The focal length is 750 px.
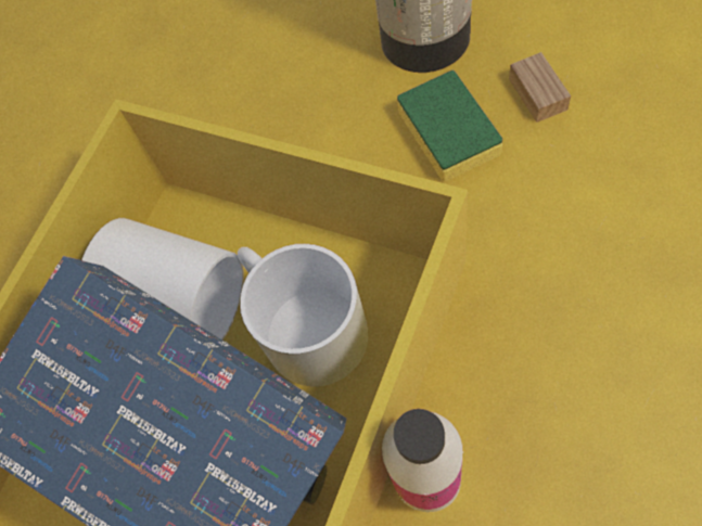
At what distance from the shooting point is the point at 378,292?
63.4 centimetres

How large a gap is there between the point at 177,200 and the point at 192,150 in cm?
9.1

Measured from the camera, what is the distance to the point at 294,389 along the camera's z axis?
1.668 ft

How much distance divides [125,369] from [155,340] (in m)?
0.026

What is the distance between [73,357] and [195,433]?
0.092 metres

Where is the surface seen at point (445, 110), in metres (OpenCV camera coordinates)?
(0.084, -0.137, 0.678)

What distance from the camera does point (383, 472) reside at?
21.48 inches

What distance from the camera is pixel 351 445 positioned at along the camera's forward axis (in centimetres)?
58.2

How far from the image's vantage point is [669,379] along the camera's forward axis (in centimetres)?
57.9

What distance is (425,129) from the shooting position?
2.202ft

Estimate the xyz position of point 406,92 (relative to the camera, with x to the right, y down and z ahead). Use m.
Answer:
(0.051, -0.156, 0.691)

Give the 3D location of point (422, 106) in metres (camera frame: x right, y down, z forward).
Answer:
(0.065, -0.141, 0.682)

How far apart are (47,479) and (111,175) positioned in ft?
0.874

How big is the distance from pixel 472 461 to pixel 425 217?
7.37 inches

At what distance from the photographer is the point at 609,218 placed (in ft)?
2.103

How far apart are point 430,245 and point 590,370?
0.156 meters

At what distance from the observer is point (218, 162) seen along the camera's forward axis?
624 millimetres

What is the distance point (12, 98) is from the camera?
2.580ft
